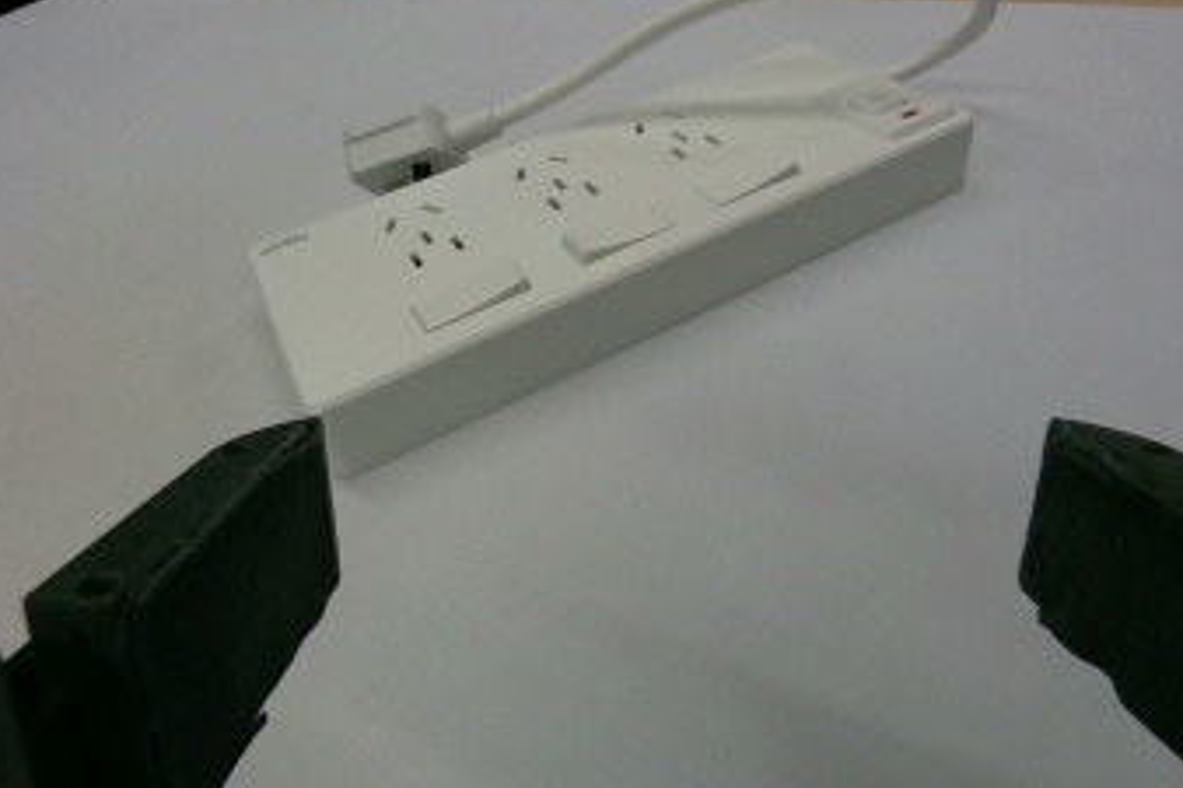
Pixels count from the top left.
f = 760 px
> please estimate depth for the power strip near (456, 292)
Depth: 19.8 cm.
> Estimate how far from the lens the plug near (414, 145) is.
24.8 cm, roughly.
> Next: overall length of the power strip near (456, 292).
Maybe 20.6 cm.
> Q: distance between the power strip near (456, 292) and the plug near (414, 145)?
Close to 7.8 cm.
